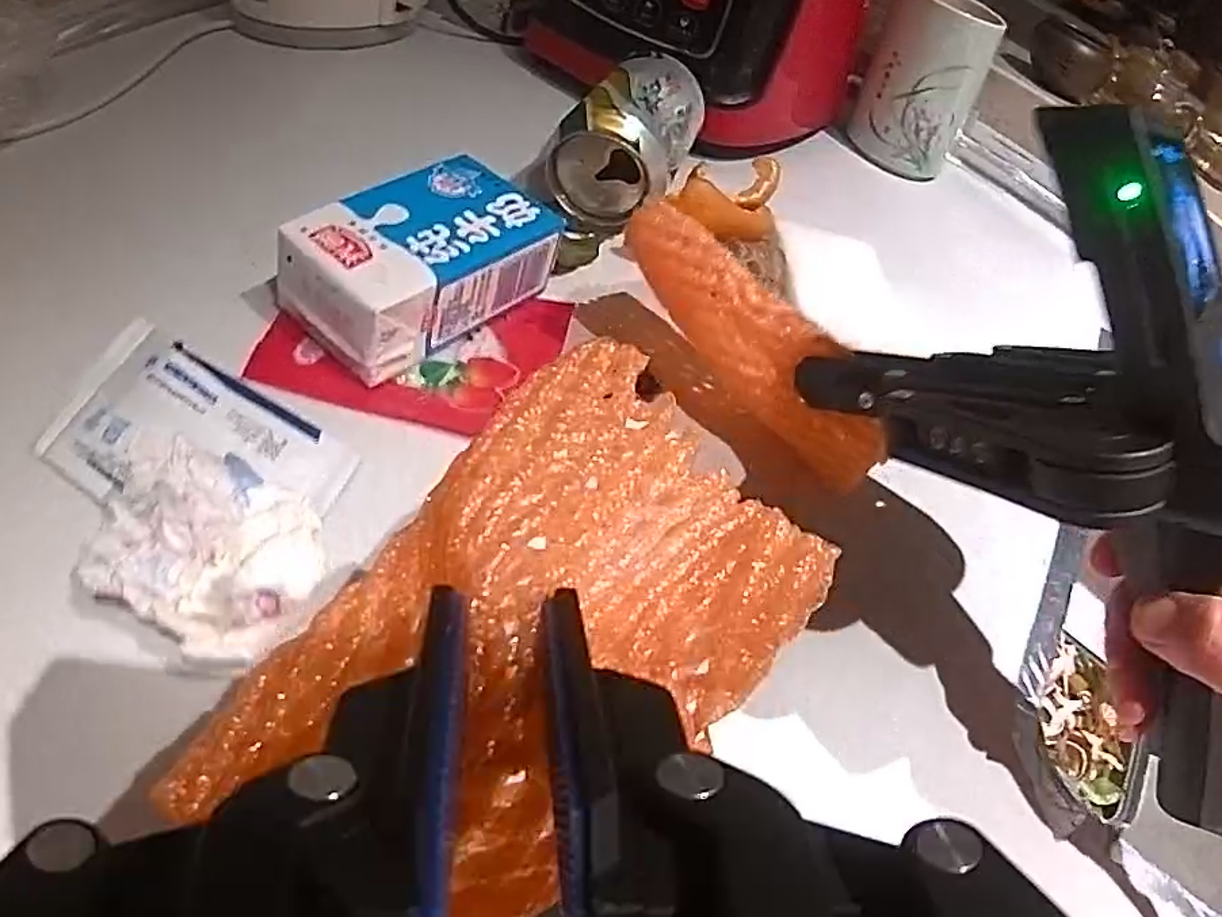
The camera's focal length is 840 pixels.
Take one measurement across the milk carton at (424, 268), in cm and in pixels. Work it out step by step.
Physical size ≈ 7.4 cm
Edges: (375, 186), (464, 335)
Size in pixels = √((464 − 375)² + (335 − 186)²) = 174 px
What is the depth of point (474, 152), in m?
0.463
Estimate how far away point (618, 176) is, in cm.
39.8
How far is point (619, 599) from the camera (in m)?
0.139
